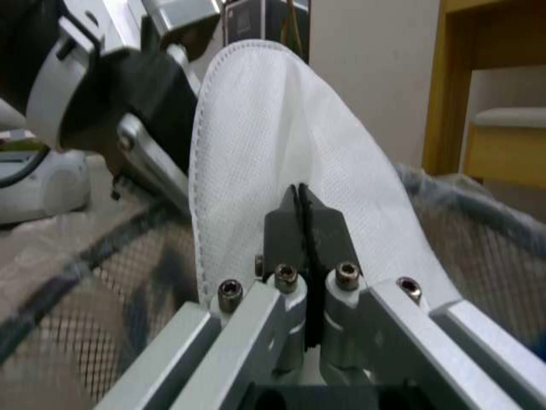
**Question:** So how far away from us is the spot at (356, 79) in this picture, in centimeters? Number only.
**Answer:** 184.0

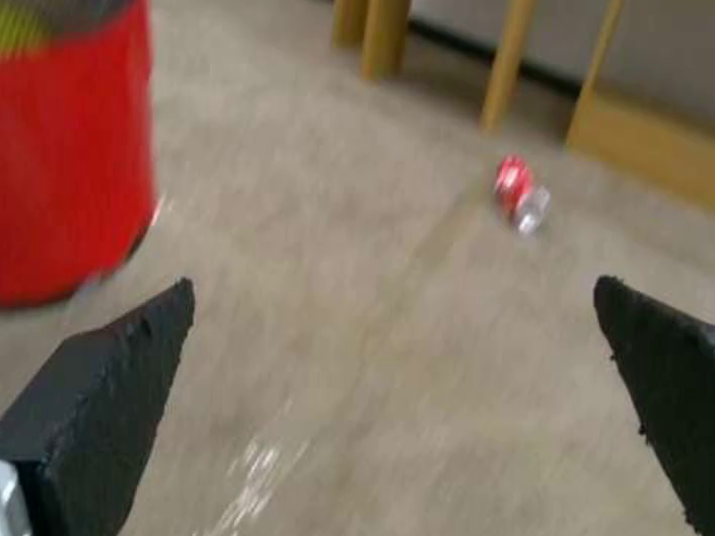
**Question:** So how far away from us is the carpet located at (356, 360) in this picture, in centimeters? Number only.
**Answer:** 54.6

